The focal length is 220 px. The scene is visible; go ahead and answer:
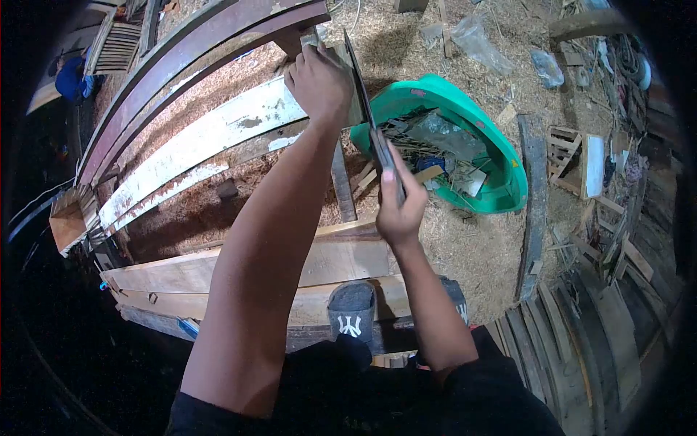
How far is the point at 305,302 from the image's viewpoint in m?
0.541

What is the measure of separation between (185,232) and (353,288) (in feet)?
3.521

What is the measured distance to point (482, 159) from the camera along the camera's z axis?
0.768 metres

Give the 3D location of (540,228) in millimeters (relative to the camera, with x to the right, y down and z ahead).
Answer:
(1008, 20, 873)

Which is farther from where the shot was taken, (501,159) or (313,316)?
(501,159)

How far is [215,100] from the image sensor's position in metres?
0.711

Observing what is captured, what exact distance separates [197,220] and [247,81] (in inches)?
27.70

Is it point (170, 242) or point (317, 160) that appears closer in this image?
point (317, 160)

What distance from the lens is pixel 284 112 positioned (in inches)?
13.56

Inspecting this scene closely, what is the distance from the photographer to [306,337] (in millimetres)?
557

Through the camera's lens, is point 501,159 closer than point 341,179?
No

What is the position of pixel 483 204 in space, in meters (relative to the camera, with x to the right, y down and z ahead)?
(0.577, -0.090, 0.854)

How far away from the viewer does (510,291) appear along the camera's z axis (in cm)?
110.0

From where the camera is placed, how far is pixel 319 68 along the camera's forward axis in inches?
10.04

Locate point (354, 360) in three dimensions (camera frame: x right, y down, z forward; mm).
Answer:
(7, 309, 444)

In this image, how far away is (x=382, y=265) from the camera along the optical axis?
1.545 ft

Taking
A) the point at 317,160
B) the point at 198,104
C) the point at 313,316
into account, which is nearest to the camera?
the point at 317,160

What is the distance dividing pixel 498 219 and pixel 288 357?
107.4cm

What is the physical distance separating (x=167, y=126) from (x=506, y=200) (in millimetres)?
1652

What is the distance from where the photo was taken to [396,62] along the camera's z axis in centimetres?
70.6

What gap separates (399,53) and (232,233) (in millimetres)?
901

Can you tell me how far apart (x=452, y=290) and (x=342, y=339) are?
0.935 feet

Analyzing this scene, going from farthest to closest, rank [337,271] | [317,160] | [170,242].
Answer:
[170,242] → [337,271] → [317,160]
